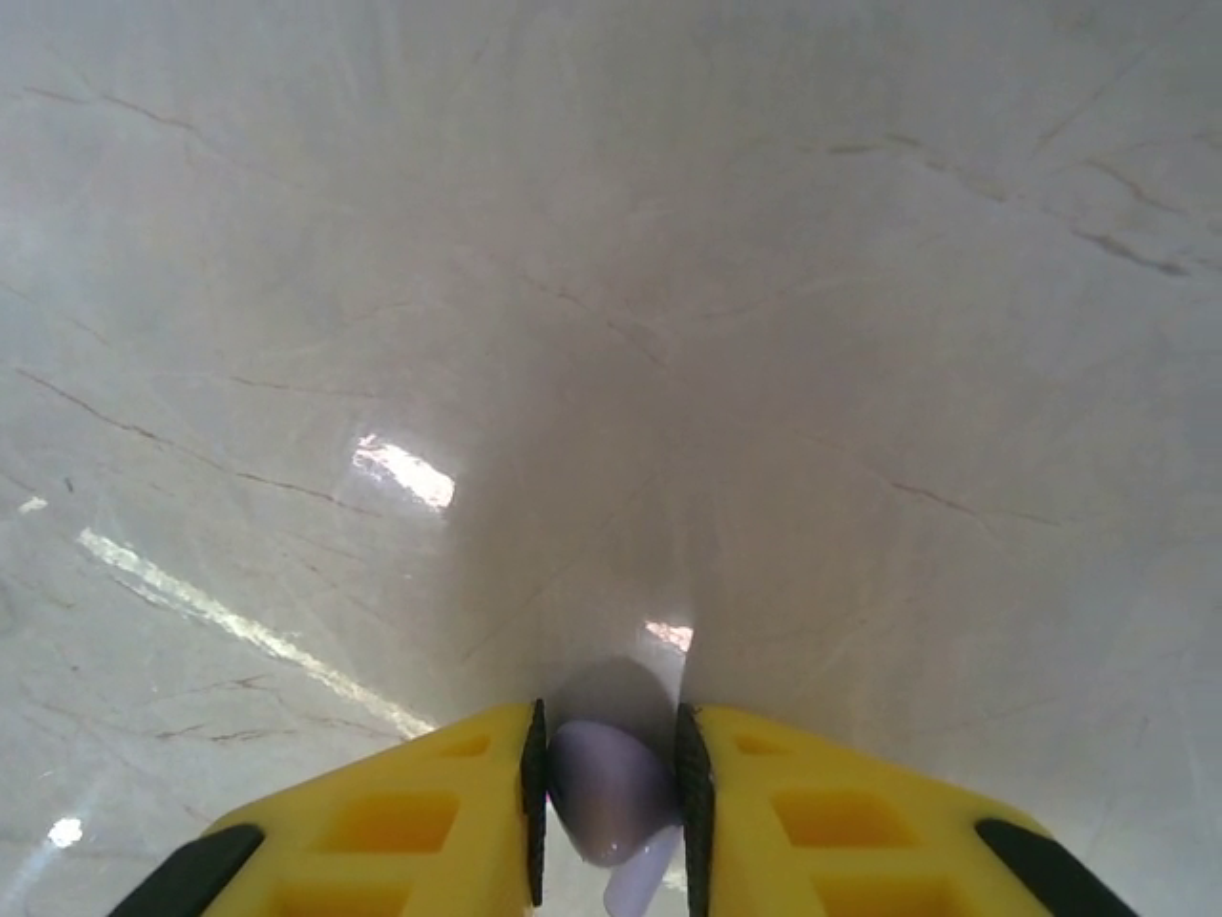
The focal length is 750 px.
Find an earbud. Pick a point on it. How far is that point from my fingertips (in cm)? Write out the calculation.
Where the fingertips would meet: at (614, 744), depth ≈ 9.3 cm
Earbud: at (608, 791), depth ≈ 8.8 cm
Forward = object depth - fingertip depth = 8.8 - 9.3 = -0.5 cm
Right of the fingertips ≈ -0.1 cm
Down from the fingertips ≈ 0.4 cm
Straight-line distance = √(forward² + right² + down²) = √((-0.5)² + (-0.1)² + 0.4²) = 0.6 cm
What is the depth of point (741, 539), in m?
0.08
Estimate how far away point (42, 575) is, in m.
0.10
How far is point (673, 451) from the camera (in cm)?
7.7
